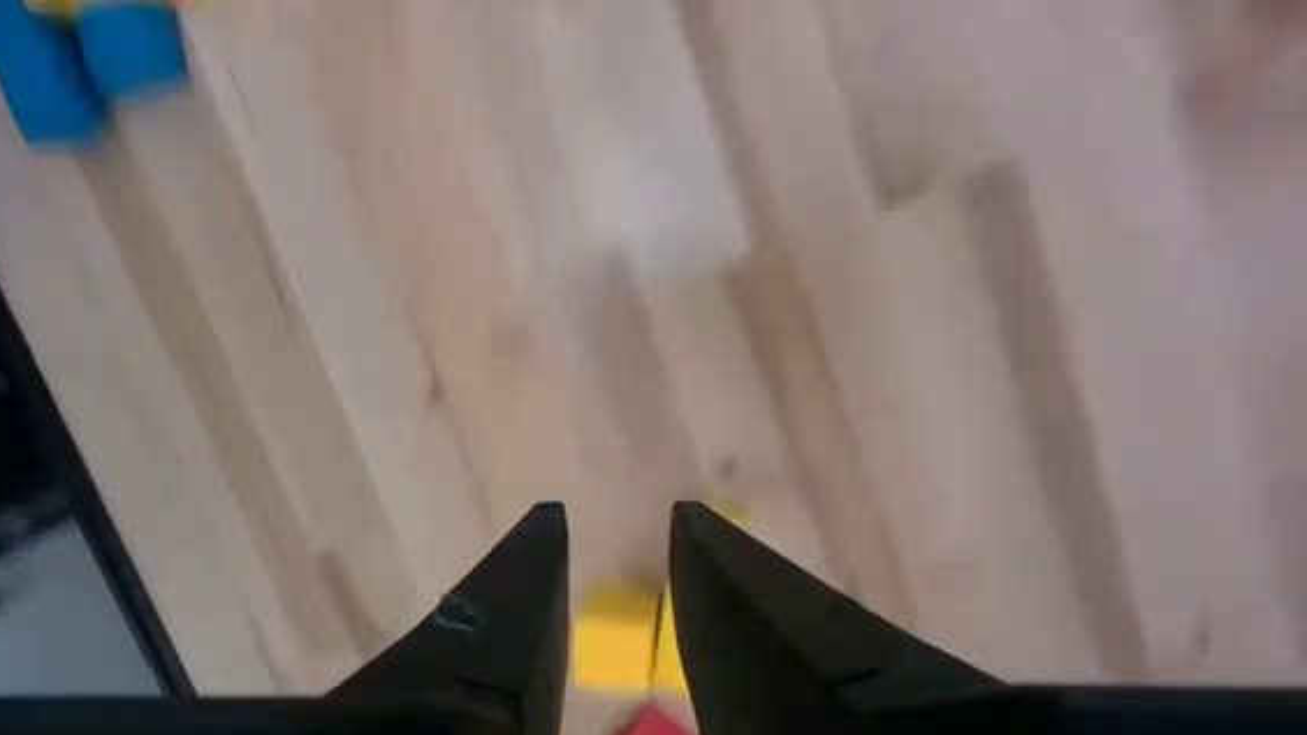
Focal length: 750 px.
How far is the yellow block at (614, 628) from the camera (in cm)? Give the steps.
Actual size ≈ 3.9 cm
Edges: (609, 689), (618, 587)
Size in the image = √((618 − 609)² + (689 − 587)²) = 102 px
Depth = focal length × actual size ÷ size in the image = 750 × 3.9 ÷ 102 = 28.7 cm
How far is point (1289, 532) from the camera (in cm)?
25.0
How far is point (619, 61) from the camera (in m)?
0.26
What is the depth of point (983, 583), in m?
0.28
